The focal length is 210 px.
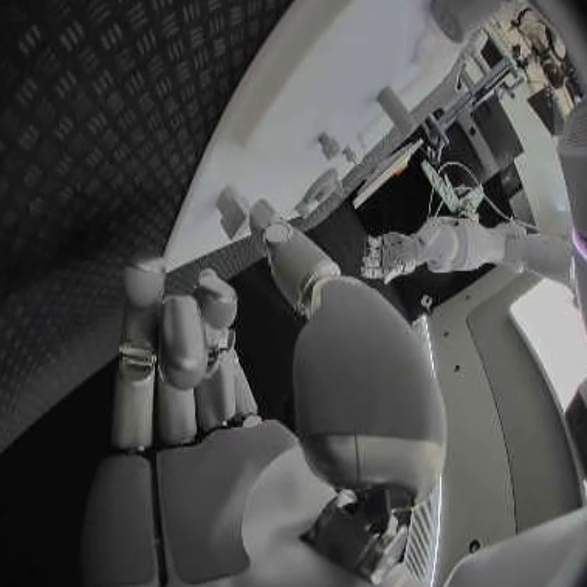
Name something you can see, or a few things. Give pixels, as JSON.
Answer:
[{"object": "black bench", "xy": [68, 135]}, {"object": "white board", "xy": [346, 72]}]

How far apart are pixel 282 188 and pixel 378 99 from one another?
0.117 meters

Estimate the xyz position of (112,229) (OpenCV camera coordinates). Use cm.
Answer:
(-9.1, -2.8, 7.9)

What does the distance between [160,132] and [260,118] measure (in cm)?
4.4

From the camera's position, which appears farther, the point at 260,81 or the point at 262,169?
the point at 262,169

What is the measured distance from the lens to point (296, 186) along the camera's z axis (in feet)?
0.790

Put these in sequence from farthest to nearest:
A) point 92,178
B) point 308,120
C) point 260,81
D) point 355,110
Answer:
1. point 355,110
2. point 308,120
3. point 260,81
4. point 92,178

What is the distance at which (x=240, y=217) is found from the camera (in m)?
0.128

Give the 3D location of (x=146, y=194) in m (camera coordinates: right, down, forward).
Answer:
(-0.073, -0.042, 0.084)

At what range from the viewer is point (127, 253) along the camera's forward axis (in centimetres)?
10.2

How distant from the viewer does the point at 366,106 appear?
0.149 metres

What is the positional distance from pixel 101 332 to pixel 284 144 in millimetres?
191

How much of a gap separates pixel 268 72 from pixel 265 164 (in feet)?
0.239

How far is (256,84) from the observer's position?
0.075 meters

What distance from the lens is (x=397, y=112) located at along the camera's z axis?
0.456ft

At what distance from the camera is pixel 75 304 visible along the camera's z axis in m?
0.083

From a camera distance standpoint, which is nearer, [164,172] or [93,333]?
[164,172]

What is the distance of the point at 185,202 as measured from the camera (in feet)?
0.370
